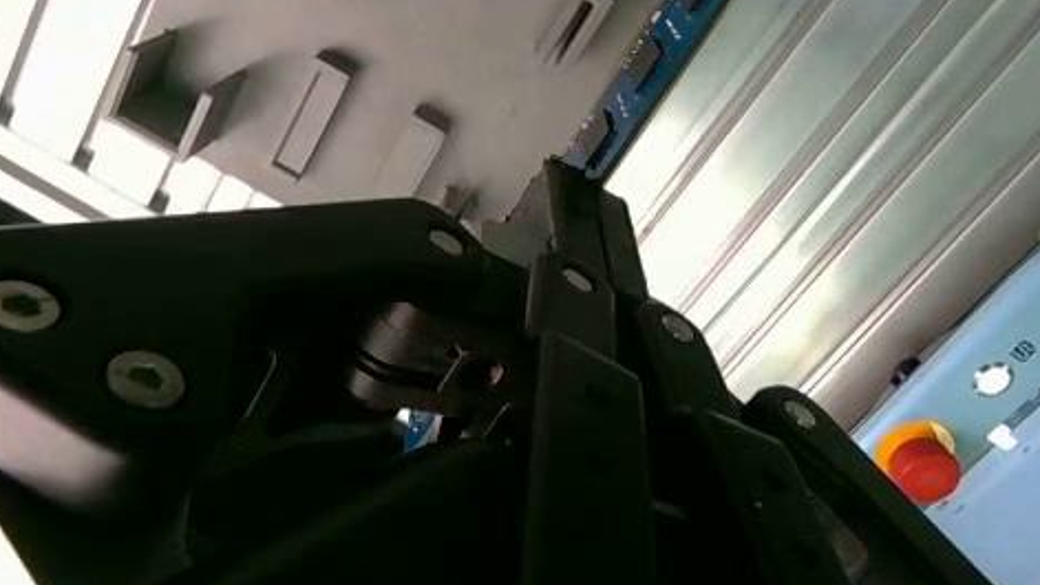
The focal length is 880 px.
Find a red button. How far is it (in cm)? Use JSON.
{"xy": [924, 469], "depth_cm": 38.3}
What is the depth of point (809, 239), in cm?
40.4
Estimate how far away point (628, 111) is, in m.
0.168
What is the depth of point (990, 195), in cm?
39.1
